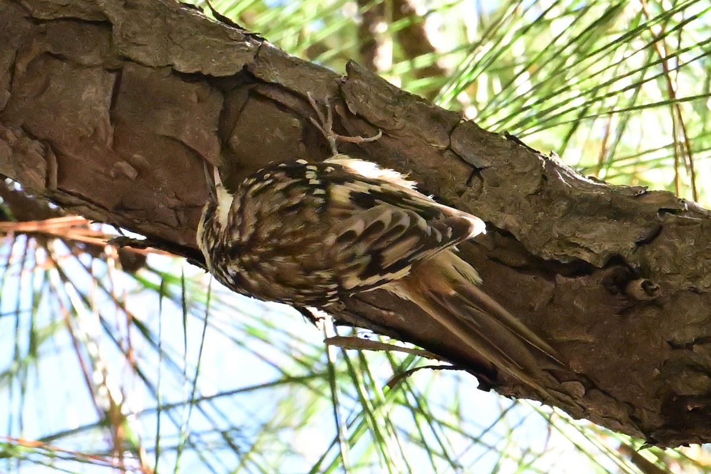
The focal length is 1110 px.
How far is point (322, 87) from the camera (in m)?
0.334
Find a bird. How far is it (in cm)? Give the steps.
Position in the image: (359, 250)
Edge pixels: (211, 193), (555, 352)
Apparent span = √((555 - 211)² + (352 - 193)²) = 379 px
True span ≈ 11.3 cm
Depth = focal length × true span / apparent span = 1110 × 11.3 / 379 = 33.1 cm
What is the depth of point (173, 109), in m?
0.327
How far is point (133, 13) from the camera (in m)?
0.329
